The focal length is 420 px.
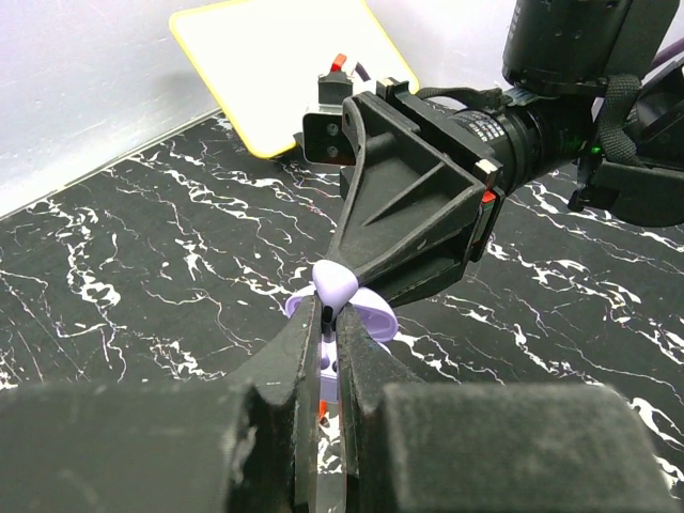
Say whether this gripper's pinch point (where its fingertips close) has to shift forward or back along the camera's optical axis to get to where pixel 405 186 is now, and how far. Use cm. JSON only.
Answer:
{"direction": "forward", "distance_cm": 5.7}

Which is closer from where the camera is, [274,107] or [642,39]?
[642,39]

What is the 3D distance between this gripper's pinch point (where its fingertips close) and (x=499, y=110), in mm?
165

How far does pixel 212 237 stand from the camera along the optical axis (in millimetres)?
440

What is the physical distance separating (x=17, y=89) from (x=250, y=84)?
24.9 centimetres

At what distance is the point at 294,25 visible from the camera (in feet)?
1.851

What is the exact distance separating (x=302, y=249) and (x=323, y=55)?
11.97 inches

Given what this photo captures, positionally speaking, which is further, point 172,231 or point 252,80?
point 252,80

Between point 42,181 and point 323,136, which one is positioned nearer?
point 323,136

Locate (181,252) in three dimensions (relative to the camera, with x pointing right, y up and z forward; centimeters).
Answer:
(-15.5, 0.7, 42.4)

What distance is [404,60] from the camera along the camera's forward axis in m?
0.629

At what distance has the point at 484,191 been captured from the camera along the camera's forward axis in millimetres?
184

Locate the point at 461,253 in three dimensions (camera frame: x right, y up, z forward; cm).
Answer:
(6.6, 0.3, 21.7)

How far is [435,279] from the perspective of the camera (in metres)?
0.214

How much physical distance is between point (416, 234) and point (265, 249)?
0.271 metres

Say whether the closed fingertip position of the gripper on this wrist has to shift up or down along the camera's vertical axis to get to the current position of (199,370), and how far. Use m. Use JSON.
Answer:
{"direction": "down", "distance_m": 0.070}

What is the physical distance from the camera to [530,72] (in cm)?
22.7

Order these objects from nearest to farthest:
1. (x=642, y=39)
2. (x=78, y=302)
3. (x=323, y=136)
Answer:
(x=642, y=39) → (x=323, y=136) → (x=78, y=302)

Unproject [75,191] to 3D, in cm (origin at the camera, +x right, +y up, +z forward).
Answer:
(-30.5, 7.9, 48.9)

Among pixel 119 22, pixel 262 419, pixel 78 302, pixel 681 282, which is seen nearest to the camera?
pixel 262 419

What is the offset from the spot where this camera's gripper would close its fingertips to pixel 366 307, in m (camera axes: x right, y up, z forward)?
(0.015, 0.000, 0.019)

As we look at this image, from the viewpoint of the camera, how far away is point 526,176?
0.794 feet

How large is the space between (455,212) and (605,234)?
1.187 ft

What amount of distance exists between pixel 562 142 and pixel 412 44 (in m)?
0.505

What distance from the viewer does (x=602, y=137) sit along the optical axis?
0.227 metres

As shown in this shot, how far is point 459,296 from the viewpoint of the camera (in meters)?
0.390

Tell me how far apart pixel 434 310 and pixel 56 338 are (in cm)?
32.8
